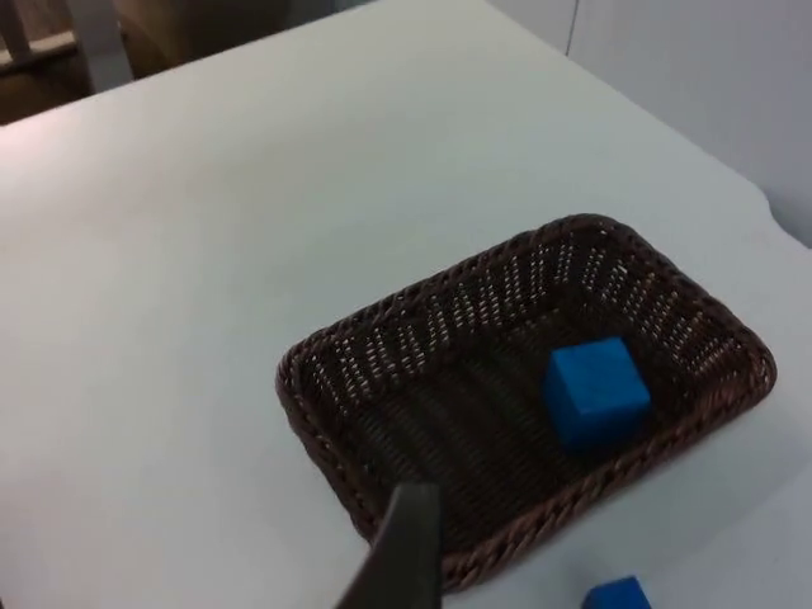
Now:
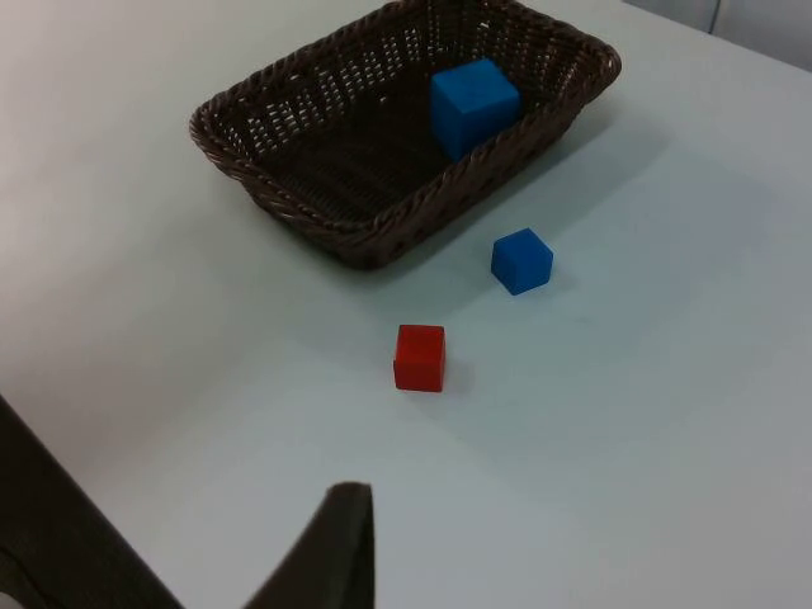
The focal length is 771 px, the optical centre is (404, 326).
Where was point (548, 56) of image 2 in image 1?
[691, 330]
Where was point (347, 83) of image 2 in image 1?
[457, 317]
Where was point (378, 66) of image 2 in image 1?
[495, 299]
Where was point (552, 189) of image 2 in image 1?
[668, 495]
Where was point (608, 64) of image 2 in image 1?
[760, 372]
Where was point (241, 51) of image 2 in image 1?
[352, 225]
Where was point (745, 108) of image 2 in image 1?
out of view
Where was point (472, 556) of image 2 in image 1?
out of view
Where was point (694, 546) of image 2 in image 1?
out of view
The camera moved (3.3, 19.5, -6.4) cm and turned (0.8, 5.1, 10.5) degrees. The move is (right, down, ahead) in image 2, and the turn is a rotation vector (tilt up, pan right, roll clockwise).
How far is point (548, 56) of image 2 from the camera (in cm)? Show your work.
In image 1: (691, 330)
Lens distortion: small
Corrected for the turn = (691, 330) rotated by (-0.8, -5.1, -10.5) degrees = (613, 296)
Parallax in y = 296 - 56 = 240 px
Pixels from centre = 296 - 326 = -30 px
Depth = (focal length * move down - pixels from centre * move ahead) / parallax = (771 * 19.5 - (-30) * (-6.4)) / 240 = (15034.5 - 192) / 240 = 14842.5 / 240 = 61.8 cm
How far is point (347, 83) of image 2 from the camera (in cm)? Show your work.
In image 1: (457, 317)
Lens distortion: small
Corrected for the turn = (457, 317) rotated by (-0.8, -5.1, -10.5) degrees = (387, 324)
Parallax in y = 324 - 83 = 241 px
Pixels from centre = 324 - 326 = -2 px
Depth = (focal length * move down - pixels from centre * move ahead) / parallax = (771 * 19.5 - (-2) * (-6.4)) / 241 = (15034.5 - 12.8) / 241 = 15021.7 / 241 = 62.3 cm
